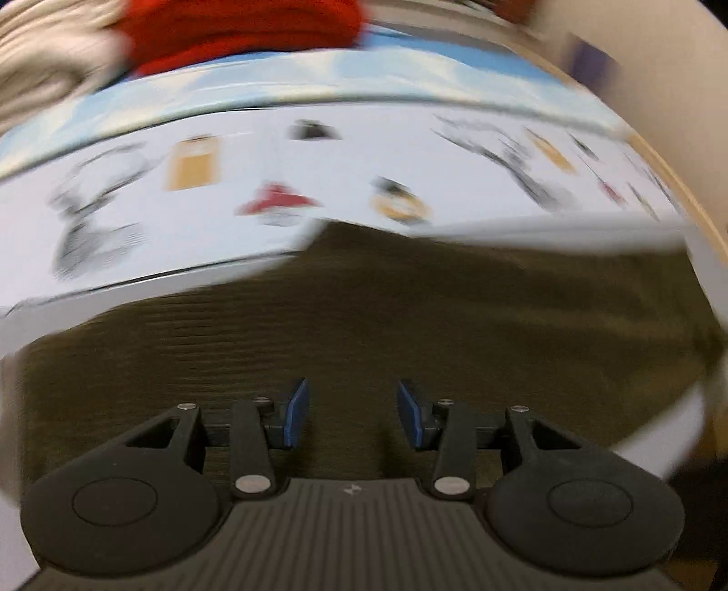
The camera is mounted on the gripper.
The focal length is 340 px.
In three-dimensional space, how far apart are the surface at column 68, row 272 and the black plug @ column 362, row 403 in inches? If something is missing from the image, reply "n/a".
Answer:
n/a
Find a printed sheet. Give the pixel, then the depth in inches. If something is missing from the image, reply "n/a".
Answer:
column 227, row 218, 12.3 inches
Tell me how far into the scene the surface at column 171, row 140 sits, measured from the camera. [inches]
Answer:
14.9 inches.
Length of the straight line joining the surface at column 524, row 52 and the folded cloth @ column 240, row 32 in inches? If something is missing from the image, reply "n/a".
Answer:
46.7 inches.
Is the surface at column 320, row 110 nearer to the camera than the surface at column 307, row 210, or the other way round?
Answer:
The surface at column 307, row 210.
